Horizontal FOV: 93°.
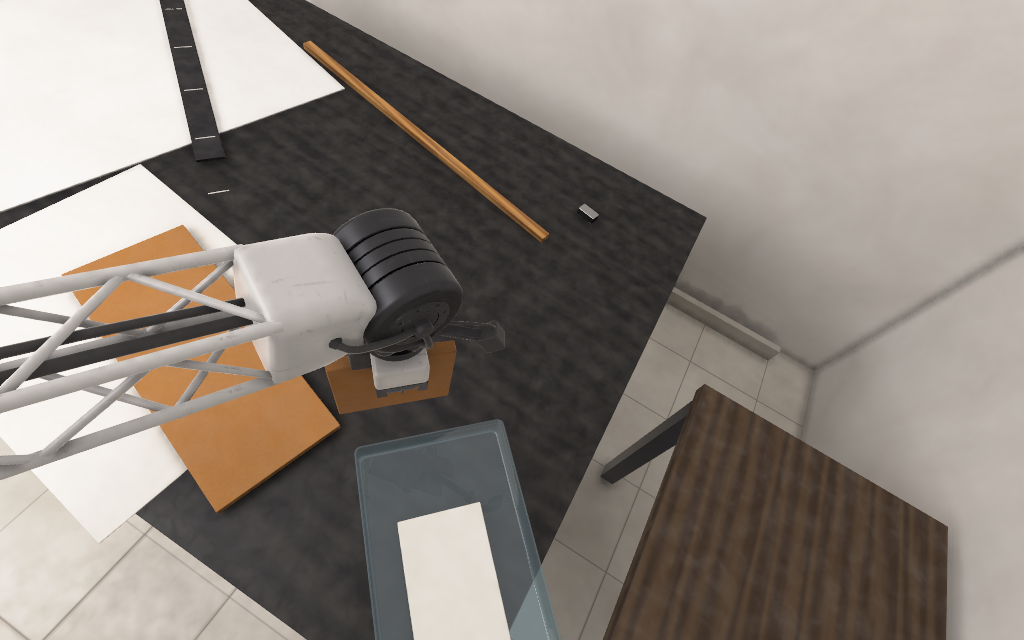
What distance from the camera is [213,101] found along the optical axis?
4.001 feet

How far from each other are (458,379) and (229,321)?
2.109ft

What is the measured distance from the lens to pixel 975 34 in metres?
1.145

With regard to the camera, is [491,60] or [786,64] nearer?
[786,64]

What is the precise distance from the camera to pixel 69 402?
2.654 ft

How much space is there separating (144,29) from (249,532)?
4.480 feet

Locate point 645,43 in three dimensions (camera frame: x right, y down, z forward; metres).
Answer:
(0.417, -0.863, 1.518)

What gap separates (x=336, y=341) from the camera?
13.99 inches

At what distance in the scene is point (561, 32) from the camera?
162.4cm

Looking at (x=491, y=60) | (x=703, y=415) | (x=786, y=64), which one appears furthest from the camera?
(x=491, y=60)

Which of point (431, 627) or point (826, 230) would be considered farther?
point (826, 230)

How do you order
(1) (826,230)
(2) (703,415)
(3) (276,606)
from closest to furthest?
(3) (276,606) → (2) (703,415) → (1) (826,230)

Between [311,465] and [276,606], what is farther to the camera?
[311,465]

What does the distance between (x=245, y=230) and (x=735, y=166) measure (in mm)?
1498

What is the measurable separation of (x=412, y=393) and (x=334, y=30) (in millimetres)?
1356

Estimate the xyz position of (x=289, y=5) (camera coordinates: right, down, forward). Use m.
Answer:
(-0.683, -0.966, 1.494)

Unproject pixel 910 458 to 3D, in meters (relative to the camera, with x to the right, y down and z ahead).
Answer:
(1.105, 0.384, 1.348)

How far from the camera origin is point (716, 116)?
5.139 ft

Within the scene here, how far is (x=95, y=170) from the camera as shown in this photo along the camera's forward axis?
41.29 inches

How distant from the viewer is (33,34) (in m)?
1.219

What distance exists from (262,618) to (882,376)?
2.056 metres

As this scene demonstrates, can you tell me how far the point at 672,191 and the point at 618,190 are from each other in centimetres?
59.4

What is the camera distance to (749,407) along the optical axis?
1946mm
